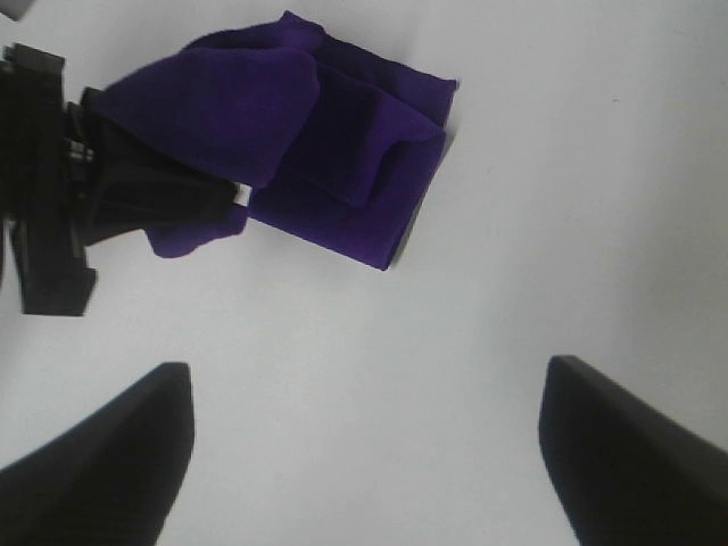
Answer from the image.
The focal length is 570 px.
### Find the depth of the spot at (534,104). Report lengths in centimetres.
The distance from the camera to the spot at (534,104) is 34.8 centimetres.

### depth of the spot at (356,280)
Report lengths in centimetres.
Looking through the camera, the spot at (356,280) is about 36.4 centimetres away.

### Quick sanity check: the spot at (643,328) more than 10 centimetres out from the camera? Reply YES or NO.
YES.

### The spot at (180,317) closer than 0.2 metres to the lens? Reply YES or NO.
NO.

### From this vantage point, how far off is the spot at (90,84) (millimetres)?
From the viewpoint of this photo, the spot at (90,84) is 403 millimetres away.

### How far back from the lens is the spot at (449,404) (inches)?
The range from the camera to the spot at (449,404) is 13.8 inches.

